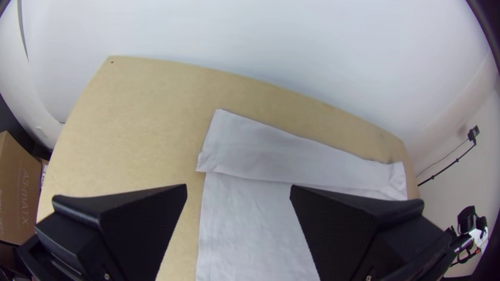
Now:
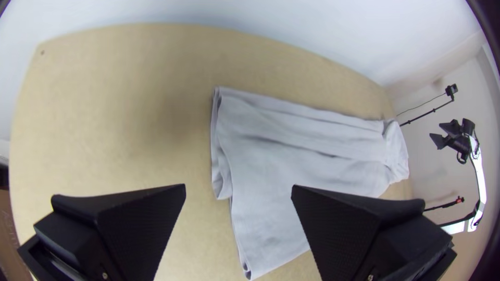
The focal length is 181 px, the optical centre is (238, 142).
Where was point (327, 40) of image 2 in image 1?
[328, 87]
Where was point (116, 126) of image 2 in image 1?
[150, 115]
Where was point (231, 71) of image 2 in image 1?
[233, 101]
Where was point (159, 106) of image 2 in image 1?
[179, 112]
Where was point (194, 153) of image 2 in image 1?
[192, 142]
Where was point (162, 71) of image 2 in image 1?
[186, 93]
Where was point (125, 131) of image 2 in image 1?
[155, 119]
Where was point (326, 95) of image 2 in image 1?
[317, 131]
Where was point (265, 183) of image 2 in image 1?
[237, 175]
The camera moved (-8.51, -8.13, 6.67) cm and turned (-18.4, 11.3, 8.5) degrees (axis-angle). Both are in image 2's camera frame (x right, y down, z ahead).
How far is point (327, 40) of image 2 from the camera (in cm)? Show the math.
Same point in image 1: (328, 87)
Lens distortion: too large to triangulate
Depth ≈ 35.8 cm
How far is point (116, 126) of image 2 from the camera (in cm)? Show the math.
Same point in image 1: (150, 115)
Lens distortion: too large to triangulate
Depth ≈ 14.8 cm
